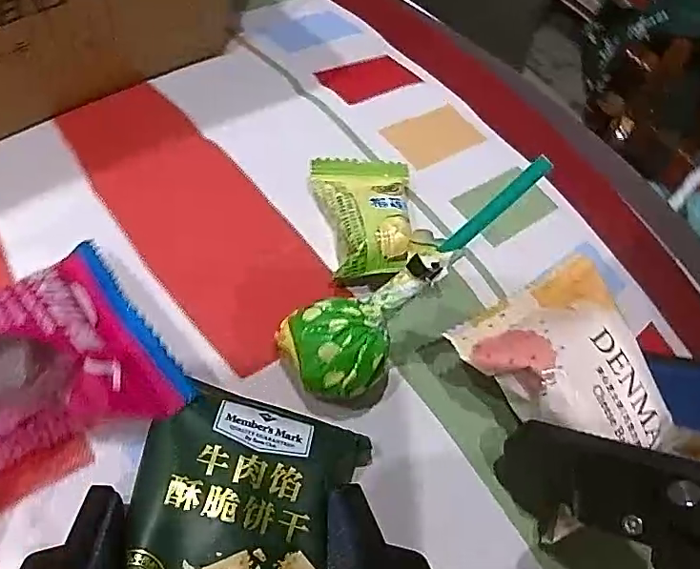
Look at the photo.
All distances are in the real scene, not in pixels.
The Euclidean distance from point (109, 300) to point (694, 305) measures 20.7 cm.
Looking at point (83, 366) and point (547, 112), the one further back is point (547, 112).
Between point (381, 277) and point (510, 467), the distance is 6.0 cm.
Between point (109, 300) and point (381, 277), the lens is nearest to point (109, 300).
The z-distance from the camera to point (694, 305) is 20.3 cm.
